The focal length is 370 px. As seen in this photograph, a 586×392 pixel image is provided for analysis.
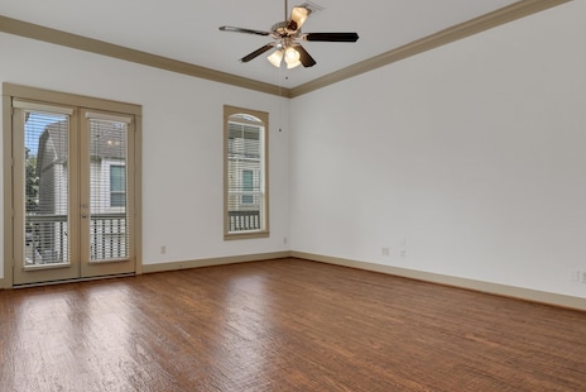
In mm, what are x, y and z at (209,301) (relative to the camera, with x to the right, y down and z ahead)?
(-946, 1181, 4050)

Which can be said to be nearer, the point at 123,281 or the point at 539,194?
the point at 539,194

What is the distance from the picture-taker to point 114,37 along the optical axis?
16.5 feet

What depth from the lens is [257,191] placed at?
710cm

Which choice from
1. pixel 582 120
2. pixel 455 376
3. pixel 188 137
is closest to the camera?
pixel 455 376

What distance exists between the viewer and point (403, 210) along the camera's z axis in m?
5.53

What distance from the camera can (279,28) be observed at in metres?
3.50

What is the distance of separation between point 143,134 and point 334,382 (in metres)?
4.67

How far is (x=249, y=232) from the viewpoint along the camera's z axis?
688cm

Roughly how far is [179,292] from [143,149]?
2382 millimetres

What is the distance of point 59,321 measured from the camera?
10.7 feet

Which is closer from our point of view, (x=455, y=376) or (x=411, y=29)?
(x=455, y=376)

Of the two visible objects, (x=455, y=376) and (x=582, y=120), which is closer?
(x=455, y=376)

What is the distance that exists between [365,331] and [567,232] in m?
2.53

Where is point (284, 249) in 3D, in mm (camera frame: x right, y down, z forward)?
(-185, 1085, 7390)

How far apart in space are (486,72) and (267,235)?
14.3 ft

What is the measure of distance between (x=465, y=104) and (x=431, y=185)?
110cm

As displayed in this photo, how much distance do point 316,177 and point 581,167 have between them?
3878 mm

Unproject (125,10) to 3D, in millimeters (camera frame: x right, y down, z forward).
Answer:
(-1977, -2164, 4343)

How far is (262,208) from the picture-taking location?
712 cm

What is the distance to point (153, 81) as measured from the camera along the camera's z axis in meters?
5.72

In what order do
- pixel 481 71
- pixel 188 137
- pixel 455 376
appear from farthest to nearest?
pixel 188 137
pixel 481 71
pixel 455 376

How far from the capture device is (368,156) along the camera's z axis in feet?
19.9
